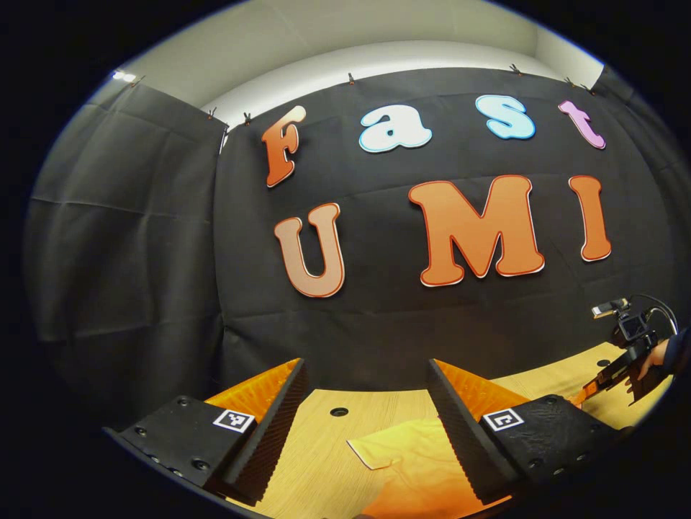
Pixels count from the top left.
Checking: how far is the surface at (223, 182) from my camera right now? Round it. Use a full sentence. Measured from the camera, the surface at (223, 182) is 107 cm away.
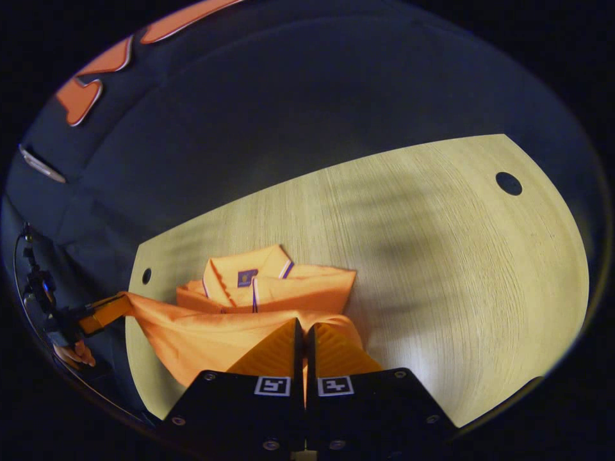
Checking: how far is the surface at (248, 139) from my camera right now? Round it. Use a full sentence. Measured from the camera, the surface at (248, 139) is 26 cm away.
